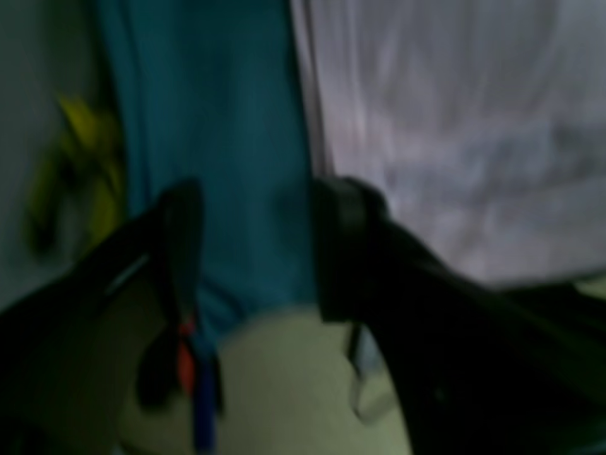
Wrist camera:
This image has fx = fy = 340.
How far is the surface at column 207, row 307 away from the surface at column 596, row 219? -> About 25.1 centimetres.
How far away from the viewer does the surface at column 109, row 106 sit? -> Roughly 20.0 centimetres from the viewpoint.
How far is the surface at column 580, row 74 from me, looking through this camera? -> 22.3 centimetres from the camera.
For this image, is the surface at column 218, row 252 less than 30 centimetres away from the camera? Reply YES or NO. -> YES
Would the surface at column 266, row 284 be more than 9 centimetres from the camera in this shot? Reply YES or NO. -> YES
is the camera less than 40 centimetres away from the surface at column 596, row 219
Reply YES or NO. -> YES
